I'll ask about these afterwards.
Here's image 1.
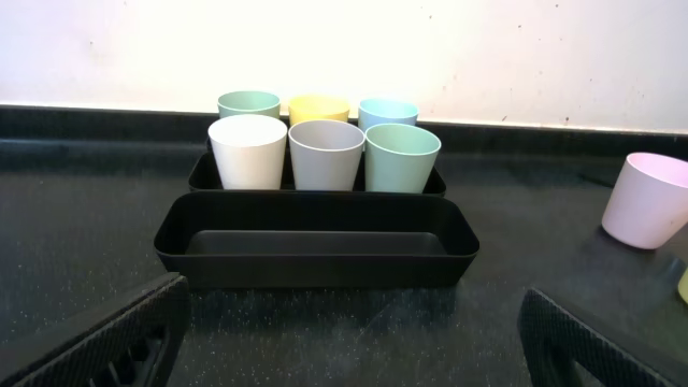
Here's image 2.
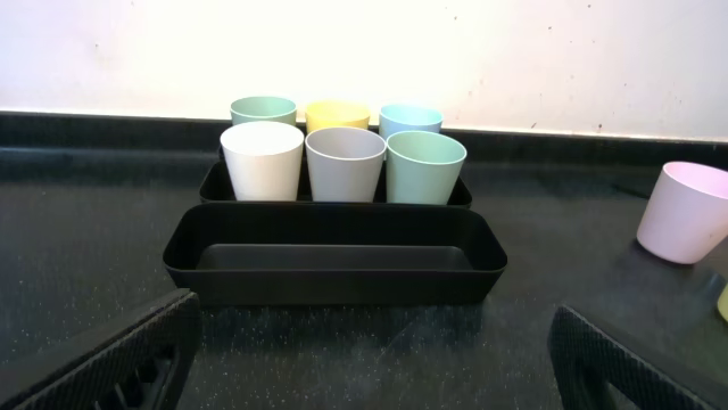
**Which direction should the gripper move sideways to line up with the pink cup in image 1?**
right

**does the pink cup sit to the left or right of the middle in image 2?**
right

